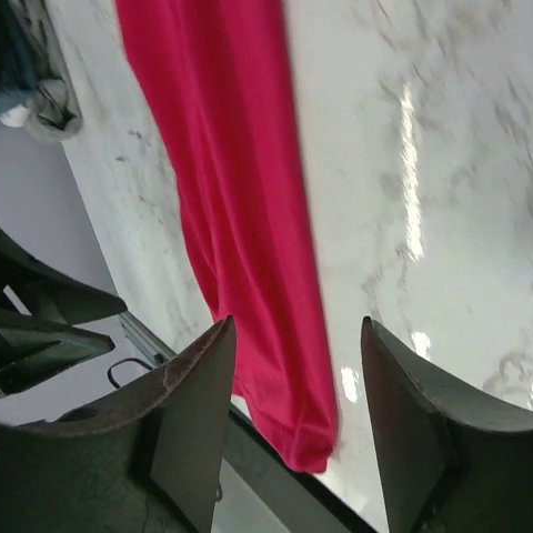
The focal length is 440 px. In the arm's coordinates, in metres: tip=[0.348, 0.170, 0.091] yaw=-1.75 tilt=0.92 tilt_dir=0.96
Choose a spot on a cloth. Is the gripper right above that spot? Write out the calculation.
Cloth: pixel (208, 60)
Spot straight below the gripper: (431, 257)
Offset right in the image ≈ -0.142 m
Offset up in the image ≈ 0.072 m
Image right, in the arm's axes = (cos(yaw), sin(yaw)) = (cos(-1.75), sin(-1.75)) = (-0.178, -0.984)
Image up, in the arm's axes = (-sin(yaw), cos(yaw)) = (0.984, -0.178)
Move = offset right × image right + offset up × image up = -0.142 × (-0.178, -0.984) + 0.072 × (0.984, -0.178) = (0.096, 0.127) m
Goal = tip + move = (0.348, 0.170) + (0.096, 0.127) = (0.444, 0.297) m
Distance to move = √(0.096² + 0.127²) = 0.159 m
Lined up (within 0.02 m)? 0.159 ≥ 0.02, so no
